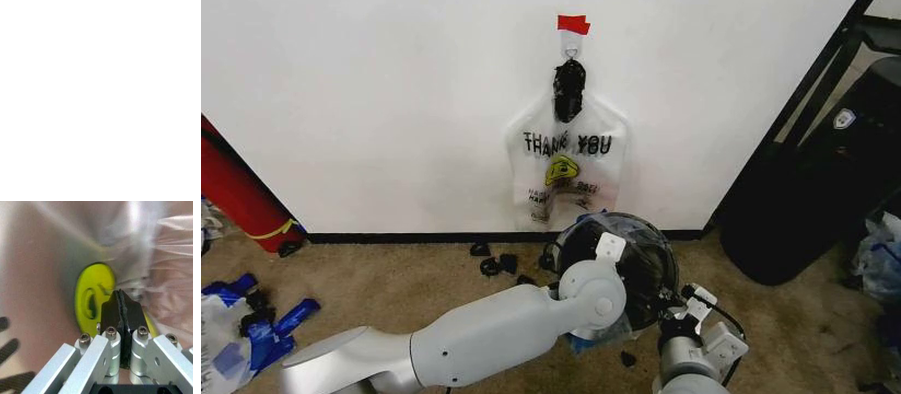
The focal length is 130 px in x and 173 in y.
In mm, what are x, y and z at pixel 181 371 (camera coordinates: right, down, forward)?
(37, 24, 54)

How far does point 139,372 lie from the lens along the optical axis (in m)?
0.092

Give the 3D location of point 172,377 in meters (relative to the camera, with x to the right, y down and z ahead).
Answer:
(0.036, 0.028, 0.058)

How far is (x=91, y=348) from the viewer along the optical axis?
7.1cm

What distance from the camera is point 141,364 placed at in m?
0.089

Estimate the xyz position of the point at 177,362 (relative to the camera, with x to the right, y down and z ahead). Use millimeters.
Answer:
(38, 22, 57)

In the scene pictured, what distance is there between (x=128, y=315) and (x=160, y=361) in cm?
4.0

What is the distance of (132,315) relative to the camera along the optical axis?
103 millimetres

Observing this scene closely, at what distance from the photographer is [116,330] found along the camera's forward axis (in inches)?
3.54

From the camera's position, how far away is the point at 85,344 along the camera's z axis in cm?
8.7

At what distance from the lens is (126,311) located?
0.107 metres

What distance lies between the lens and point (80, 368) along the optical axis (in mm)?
61

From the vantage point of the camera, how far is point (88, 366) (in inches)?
2.41
